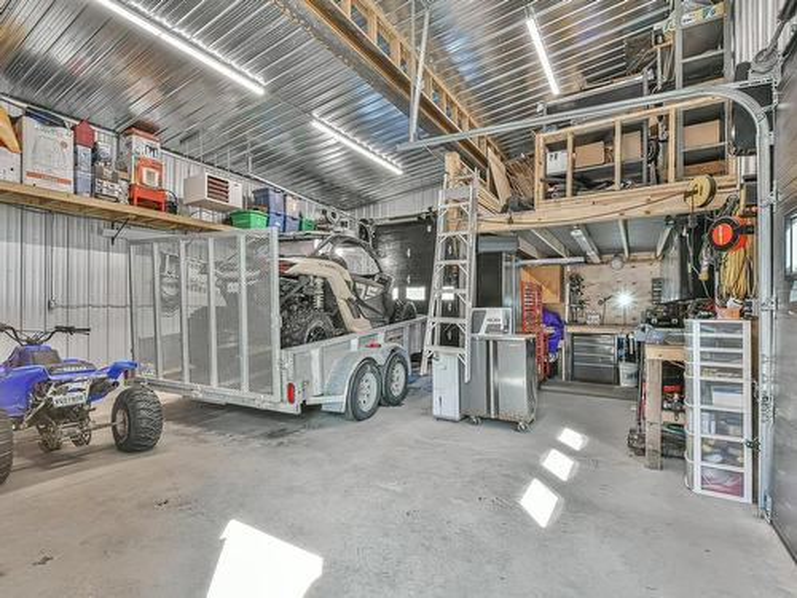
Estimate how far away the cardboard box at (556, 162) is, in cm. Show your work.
Edge pixels: (556, 150), (556, 175)
True size ≈ 30.9 cm
Size in the image = 175 - 150 = 25 px
Focal length ≈ 390 px
Depth = focal length * true size / size in the image = 390 * 30.9 / 25 = 482.0 cm
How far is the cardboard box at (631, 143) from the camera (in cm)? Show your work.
Edge pixels: (631, 131), (631, 161)
True size ≈ 35.1 cm
Size in the image = 161 - 131 = 30 px
Depth = focal length * true size / size in the image = 390 * 35.1 / 30 = 456.3 cm
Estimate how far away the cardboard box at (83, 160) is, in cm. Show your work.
Edge pixels: (83, 145), (83, 172)
True size ≈ 35.4 cm
Size in the image = 172 - 145 = 27 px
Depth = focal length * true size / size in the image = 390 * 35.4 / 27 = 511.3 cm
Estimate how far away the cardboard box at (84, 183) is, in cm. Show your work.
Edge pixels: (83, 171), (83, 196)
True size ≈ 33.9 cm
Size in the image = 196 - 171 = 25 px
Depth = focal length * true size / size in the image = 390 * 33.9 / 25 = 528.8 cm
